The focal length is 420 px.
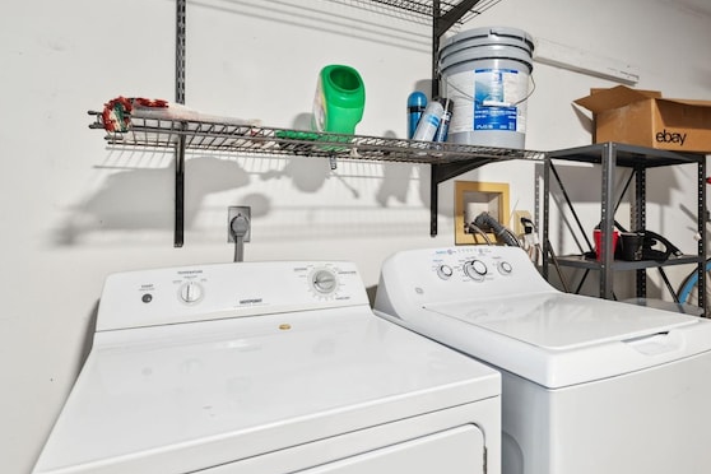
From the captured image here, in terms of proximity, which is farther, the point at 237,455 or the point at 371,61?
the point at 371,61

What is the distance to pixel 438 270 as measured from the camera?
4.15ft

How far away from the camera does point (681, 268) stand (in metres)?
2.44

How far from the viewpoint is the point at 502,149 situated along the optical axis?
1.29m

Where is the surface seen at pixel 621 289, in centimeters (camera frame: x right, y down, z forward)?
(137, 27, 215)

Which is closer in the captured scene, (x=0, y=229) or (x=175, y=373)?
(x=175, y=373)

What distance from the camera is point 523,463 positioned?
0.79 m

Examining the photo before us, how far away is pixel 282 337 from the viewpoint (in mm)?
970

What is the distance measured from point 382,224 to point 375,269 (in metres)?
0.16

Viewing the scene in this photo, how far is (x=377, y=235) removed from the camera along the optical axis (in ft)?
4.95

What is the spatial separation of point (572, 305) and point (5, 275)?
1.48m

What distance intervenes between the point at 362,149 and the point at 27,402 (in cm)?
108

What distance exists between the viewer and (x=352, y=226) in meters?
1.47

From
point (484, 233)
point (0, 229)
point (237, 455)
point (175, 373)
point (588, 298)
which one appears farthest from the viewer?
point (484, 233)

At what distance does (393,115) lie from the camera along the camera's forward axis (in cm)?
154

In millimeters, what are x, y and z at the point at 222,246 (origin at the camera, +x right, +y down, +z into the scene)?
(-398, 28, 1275)

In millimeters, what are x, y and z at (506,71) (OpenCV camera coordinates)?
(470, -514, 1288)

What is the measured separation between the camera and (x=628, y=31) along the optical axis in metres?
2.21

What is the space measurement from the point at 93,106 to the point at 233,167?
1.27 ft

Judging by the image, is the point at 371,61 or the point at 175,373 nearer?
the point at 175,373

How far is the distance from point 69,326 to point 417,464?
959 mm

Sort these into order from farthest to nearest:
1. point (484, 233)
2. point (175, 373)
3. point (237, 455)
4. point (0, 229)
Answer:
point (484, 233) > point (0, 229) > point (175, 373) > point (237, 455)

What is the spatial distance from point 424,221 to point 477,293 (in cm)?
42
